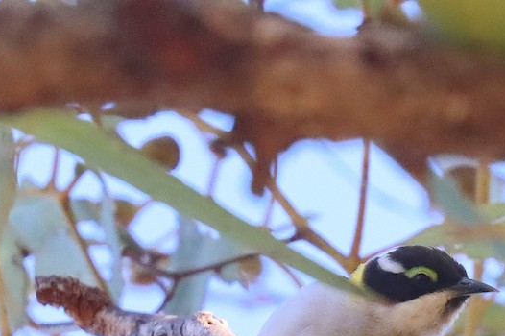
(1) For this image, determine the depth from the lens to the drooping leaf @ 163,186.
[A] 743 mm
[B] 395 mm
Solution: [B] 395 mm
